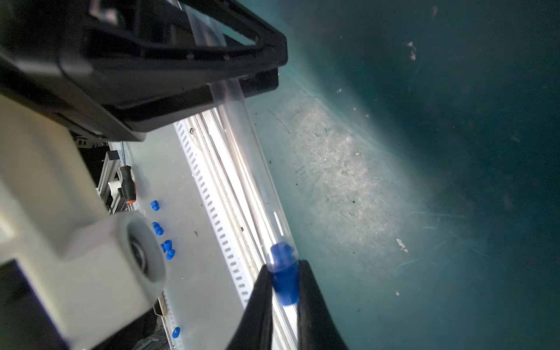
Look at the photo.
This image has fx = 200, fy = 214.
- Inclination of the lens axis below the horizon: 50°
